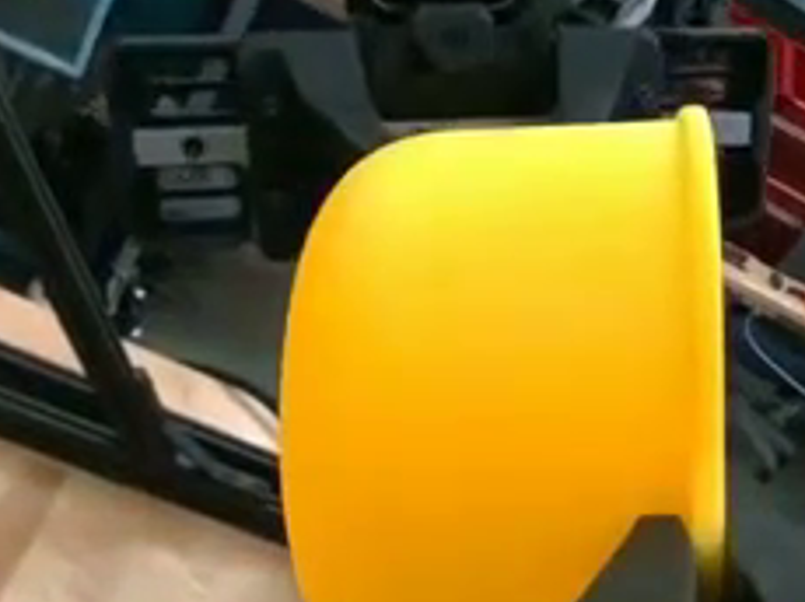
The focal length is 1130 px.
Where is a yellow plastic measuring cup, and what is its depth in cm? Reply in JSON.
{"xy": [505, 344], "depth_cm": 11.0}
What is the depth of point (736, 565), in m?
0.092
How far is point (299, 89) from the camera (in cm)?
27.5
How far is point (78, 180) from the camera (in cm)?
270.4
